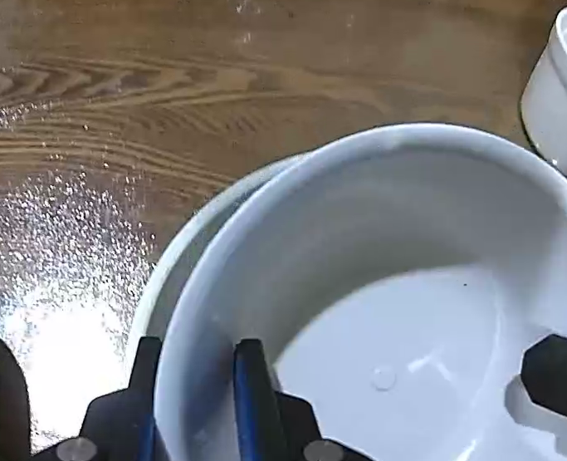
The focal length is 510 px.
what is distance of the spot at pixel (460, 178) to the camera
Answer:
In this image, the depth of the spot at pixel (460, 178) is roughly 12 cm.
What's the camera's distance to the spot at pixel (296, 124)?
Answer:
The spot at pixel (296, 124) has a depth from the camera of 24 cm.
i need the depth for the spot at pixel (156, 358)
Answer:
In this image, the depth of the spot at pixel (156, 358) is roughly 10 cm.
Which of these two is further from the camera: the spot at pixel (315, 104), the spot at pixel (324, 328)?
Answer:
Depth comparison of the spot at pixel (315, 104) and the spot at pixel (324, 328): the farther is the spot at pixel (315, 104).
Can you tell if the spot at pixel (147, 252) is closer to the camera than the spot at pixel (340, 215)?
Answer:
No
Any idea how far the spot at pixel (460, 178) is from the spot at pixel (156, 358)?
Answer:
A straight line from the spot at pixel (460, 178) to the spot at pixel (156, 358) would be 8 cm long.
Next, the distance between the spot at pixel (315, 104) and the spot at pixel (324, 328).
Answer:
The distance from the spot at pixel (315, 104) to the spot at pixel (324, 328) is 14 cm.
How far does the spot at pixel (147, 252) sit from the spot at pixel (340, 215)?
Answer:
Measured point to point, the spot at pixel (340, 215) and the spot at pixel (147, 252) are 10 cm apart.
